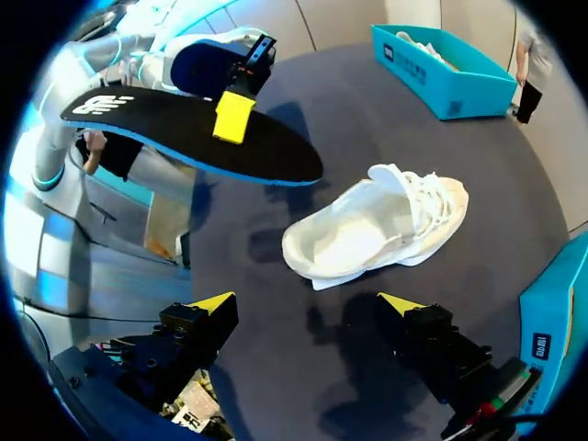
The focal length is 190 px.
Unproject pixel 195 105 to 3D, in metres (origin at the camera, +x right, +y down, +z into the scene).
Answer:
(-0.086, -0.093, 0.109)

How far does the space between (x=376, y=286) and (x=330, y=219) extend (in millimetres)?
128

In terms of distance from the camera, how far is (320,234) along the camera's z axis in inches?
9.35

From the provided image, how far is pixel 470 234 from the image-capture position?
9.49 inches

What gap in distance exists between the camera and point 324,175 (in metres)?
0.35

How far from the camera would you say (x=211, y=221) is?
15.66 inches

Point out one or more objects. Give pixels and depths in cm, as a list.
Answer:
- insole (185,129): 9.6 cm
- sneaker (377,230): 26.9 cm

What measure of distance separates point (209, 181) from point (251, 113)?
0.36 metres

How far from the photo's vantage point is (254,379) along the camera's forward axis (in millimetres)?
264

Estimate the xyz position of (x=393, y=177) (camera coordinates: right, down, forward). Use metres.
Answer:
(0.078, -0.044, 0.158)

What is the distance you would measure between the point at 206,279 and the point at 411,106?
0.61m

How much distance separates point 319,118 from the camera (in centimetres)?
40.5

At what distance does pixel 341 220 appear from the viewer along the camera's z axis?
0.25 m

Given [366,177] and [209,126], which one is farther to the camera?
[366,177]

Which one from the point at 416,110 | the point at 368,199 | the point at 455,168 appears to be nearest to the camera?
the point at 368,199

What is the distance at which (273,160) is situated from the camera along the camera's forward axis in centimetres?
13.3

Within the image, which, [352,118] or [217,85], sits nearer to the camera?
[217,85]

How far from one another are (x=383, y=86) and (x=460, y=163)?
29.2cm
